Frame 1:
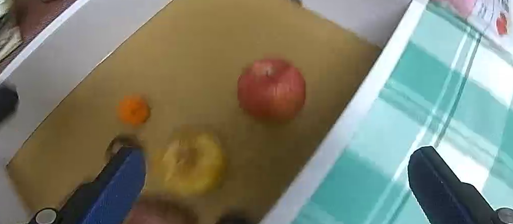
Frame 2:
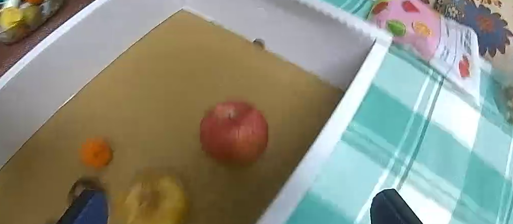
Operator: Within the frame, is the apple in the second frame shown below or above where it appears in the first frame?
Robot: below
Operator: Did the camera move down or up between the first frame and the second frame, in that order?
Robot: up
